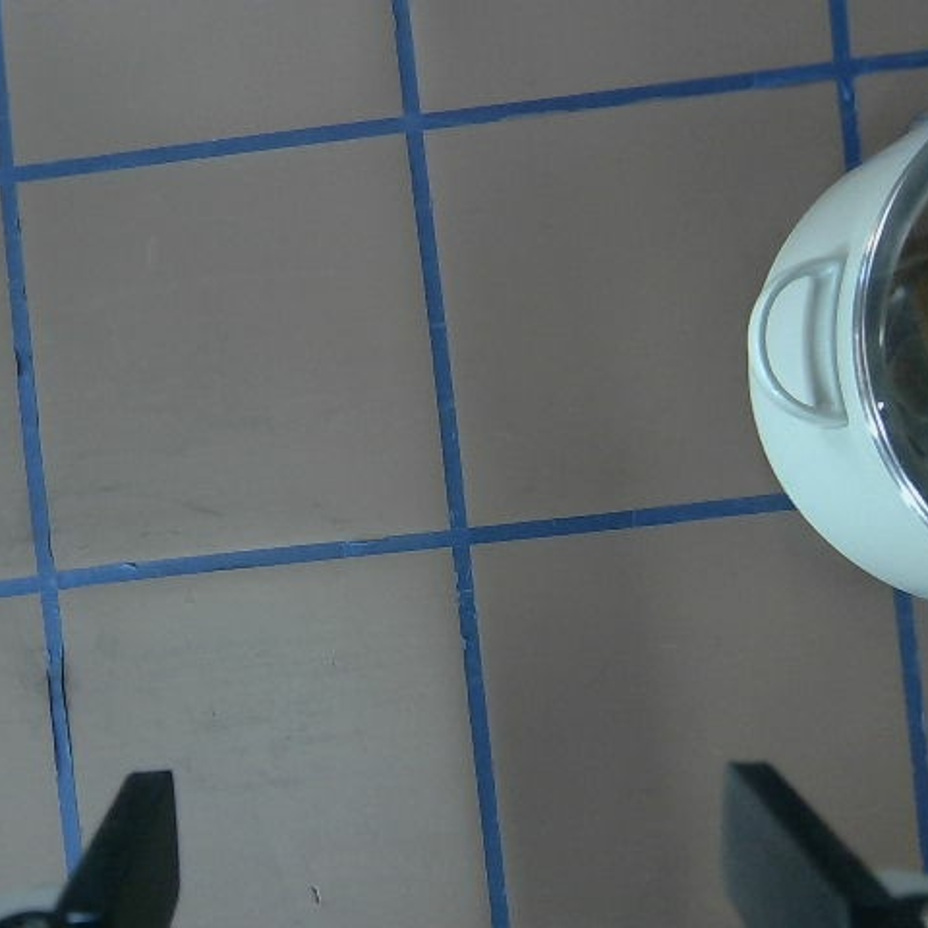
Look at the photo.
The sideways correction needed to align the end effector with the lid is 26.0 centimeters right.
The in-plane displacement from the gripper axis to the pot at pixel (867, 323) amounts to 19.0 centimeters right and 9.4 centimeters up.
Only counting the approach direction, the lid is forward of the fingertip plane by 29.5 centimeters.
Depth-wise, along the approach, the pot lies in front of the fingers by 21.5 centimeters.
